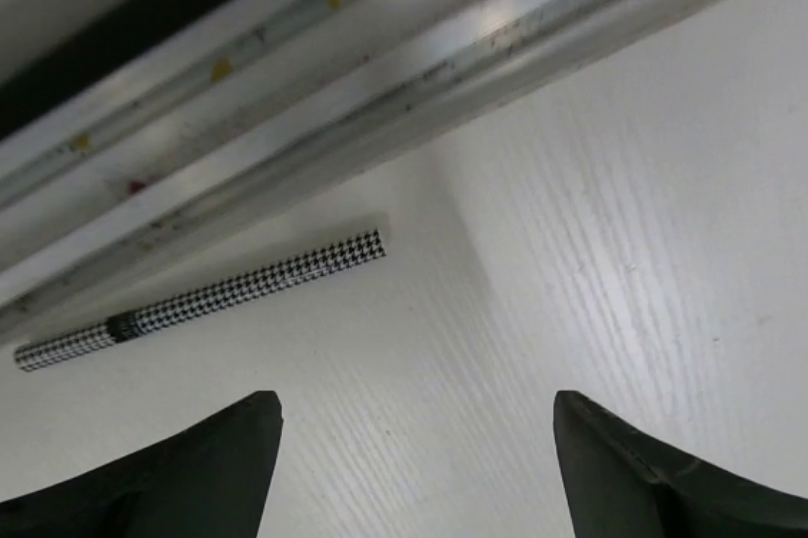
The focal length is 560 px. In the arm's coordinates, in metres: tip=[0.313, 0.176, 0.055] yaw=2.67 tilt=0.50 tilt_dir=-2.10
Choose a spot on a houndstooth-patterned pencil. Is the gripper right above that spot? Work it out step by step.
Houndstooth-patterned pencil: at (208, 298)
Where the gripper would land: (413, 335)
Gap right in the image ≈ -0.067 m
Gap up in the image ≈ 0.015 m
Image right, in the arm's axes = (cos(yaw), sin(yaw)) = (cos(2.67), sin(2.67)) = (-0.891, 0.454)
Image up, in the arm's axes = (-sin(yaw), cos(yaw)) = (-0.454, -0.891)
Move = gap right * image right + gap up * image up = -0.067 * (-0.891, 0.454) + 0.015 * (-0.454, -0.891) = (0.053, -0.044) m
Target = tip + move = (0.313, 0.176) + (0.053, -0.044) = (0.366, 0.132) m
Length of the move = sqrt(0.053^2 + (-0.044)^2) = 0.069 m
Lined up (within 0.02 m)? 0.069 >= 0.02, so no
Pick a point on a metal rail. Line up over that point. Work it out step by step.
Metal rail: at (402, 98)
Where the gripper would land: (413, 335)
Gap right in the image ≈ -0.001 m
Gap up in the image ≈ 0.076 m
Image right, in the arm's axes = (cos(yaw), sin(yaw)) = (cos(2.67), sin(2.67)) = (-0.891, 0.454)
Image up, in the arm's axes = (-sin(yaw), cos(yaw)) = (-0.454, -0.891)
Move = gap right * image right + gap up * image up = -0.001 * (-0.891, 0.454) + 0.076 * (-0.454, -0.891) = (-0.034, -0.068) m
Target = tip + move = (0.313, 0.176) + (-0.034, -0.068) = (0.279, 0.108) m
Length of the move = sqrt((-0.034)^2 + (-0.068)^2) = 0.076 m
Already lined up (within 0.02 m)? 0.076 >= 0.02, so no
